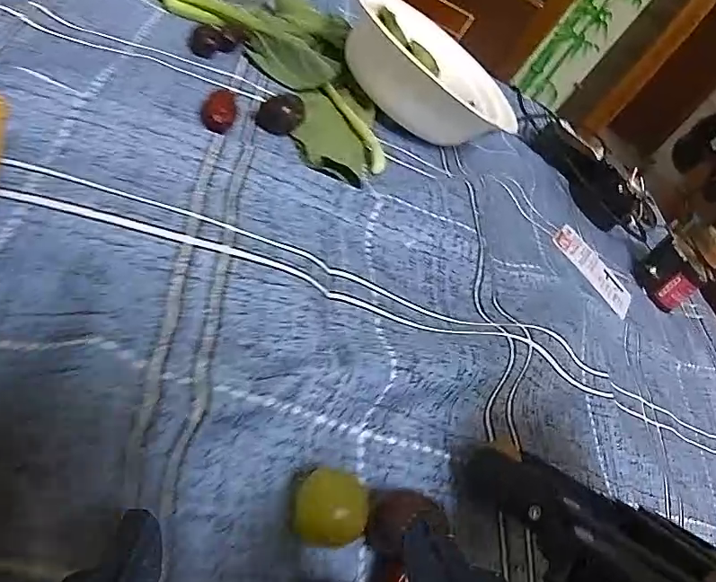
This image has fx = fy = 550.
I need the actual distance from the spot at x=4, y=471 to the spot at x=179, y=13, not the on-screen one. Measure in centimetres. They're about 34.2 centimetres apart.
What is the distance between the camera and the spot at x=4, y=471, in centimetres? The camera is 12.5 centimetres from the spot at x=4, y=471.
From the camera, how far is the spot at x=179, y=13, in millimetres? That's 351 millimetres.
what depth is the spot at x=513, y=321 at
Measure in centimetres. It's about 30.3 centimetres away.
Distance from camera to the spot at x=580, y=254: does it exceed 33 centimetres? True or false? True.
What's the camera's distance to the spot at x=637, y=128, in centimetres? Somewhere near 405.6 centimetres.
